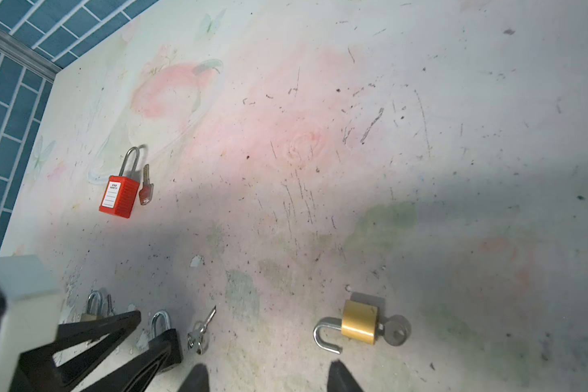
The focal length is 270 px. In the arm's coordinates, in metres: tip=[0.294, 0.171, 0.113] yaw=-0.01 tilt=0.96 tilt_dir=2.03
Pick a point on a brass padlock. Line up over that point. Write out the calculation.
Brass padlock: pixel (359, 321)
Going straight down, the gripper lands at: (347, 354)
Error right in the image ≈ 0.012 m
Error up in the image ≈ 0.018 m
Image right, in the arm's axes = (cos(yaw), sin(yaw)) = (cos(-0.01), sin(-0.01)) = (1.000, -0.010)
Image up, in the arm's axes = (-sin(yaw), cos(yaw)) = (0.010, 1.000)
Move = error right × image right + error up × image up = 0.012 × (1.000, -0.010) + 0.018 × (0.010, 1.000) = (0.012, 0.018) m
Target = tip + move = (0.294, 0.171) + (0.012, 0.018) = (0.306, 0.189) m
Length of the move = √(0.012² + 0.018²) = 0.022 m
Lined up already (within 0.02 m)? 0.022 ≥ 0.02, so no
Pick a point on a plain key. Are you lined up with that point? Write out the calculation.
Plain key: pixel (393, 331)
Going straight down, the gripper lands at: (347, 354)
Error right in the image ≈ 0.029 m
Error up in the image ≈ 0.013 m
Image right, in the arm's axes = (cos(yaw), sin(yaw)) = (cos(-0.01), sin(-0.01)) = (1.000, -0.010)
Image up, in the arm's axes = (-sin(yaw), cos(yaw)) = (0.010, 1.000)
Move = error right × image right + error up × image up = 0.029 × (1.000, -0.010) + 0.013 × (0.010, 1.000) = (0.029, 0.013) m
Target = tip + move = (0.294, 0.171) + (0.029, 0.013) = (0.323, 0.184) m
Length of the move = √(0.029² + 0.013²) = 0.032 m
Lined up (within 0.02 m)? 0.032 ≥ 0.02, so no
